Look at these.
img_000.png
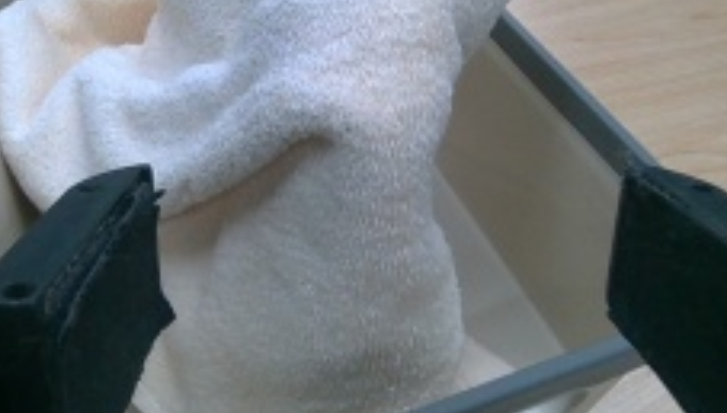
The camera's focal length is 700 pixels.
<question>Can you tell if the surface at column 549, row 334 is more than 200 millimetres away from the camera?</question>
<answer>yes</answer>
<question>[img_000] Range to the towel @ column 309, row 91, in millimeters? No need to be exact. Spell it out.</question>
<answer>one hundred fifty-eight millimetres</answer>
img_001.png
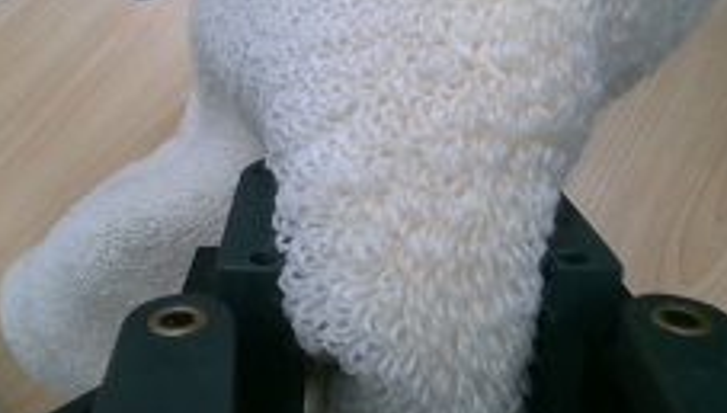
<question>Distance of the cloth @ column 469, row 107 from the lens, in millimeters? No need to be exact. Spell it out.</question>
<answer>eighty-one millimetres</answer>
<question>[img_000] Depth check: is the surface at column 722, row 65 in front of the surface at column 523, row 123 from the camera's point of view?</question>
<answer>no</answer>
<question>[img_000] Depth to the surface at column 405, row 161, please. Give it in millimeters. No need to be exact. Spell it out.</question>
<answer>one hundred sixty-one millimetres</answer>
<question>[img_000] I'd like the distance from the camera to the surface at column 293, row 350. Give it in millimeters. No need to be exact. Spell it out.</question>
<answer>one hundred seventy-eight millimetres</answer>
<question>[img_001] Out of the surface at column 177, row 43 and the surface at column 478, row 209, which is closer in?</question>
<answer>the surface at column 478, row 209</answer>
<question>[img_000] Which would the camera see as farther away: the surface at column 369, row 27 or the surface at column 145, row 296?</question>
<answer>the surface at column 369, row 27</answer>
